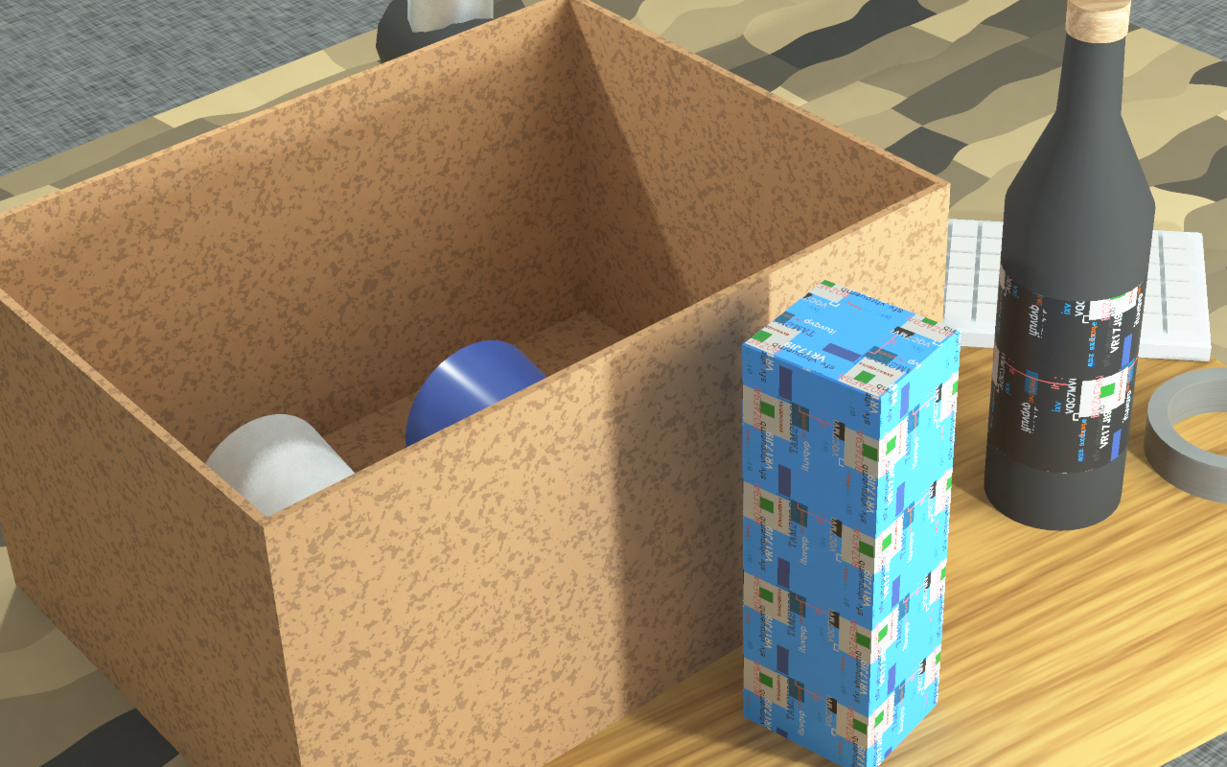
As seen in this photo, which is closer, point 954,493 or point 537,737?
point 537,737

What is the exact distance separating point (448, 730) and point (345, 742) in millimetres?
60

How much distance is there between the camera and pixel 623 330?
55.50 inches

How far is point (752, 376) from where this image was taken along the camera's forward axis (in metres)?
1.01

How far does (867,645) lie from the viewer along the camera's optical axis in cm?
105.2

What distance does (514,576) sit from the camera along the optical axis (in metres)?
1.04

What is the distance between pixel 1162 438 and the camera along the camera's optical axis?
1.27 meters

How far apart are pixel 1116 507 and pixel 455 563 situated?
429mm

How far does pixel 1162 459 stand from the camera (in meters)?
1.28

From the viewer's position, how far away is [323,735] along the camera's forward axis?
1.00m

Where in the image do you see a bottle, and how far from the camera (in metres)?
[1071,294], 1.160 metres

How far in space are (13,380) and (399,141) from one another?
27.8 cm

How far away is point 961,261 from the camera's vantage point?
56.78 inches

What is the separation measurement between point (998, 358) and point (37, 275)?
0.50 m

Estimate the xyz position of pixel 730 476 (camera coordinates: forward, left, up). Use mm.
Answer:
(1112, -57, -46)

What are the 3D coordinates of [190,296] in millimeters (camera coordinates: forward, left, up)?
(1228, 228, 47)

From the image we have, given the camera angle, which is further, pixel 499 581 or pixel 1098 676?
pixel 1098 676

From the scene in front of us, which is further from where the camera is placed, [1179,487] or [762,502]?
[1179,487]
